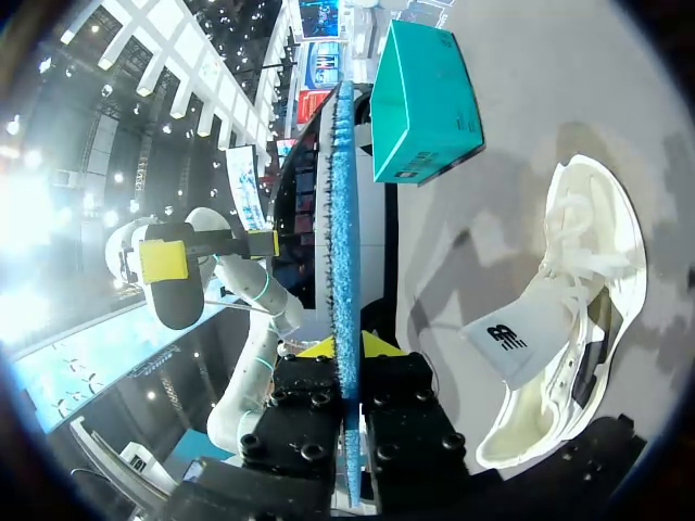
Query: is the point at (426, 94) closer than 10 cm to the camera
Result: No
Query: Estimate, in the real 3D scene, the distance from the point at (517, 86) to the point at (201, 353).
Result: About 717.8 cm
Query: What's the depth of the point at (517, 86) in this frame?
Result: About 19.5 cm
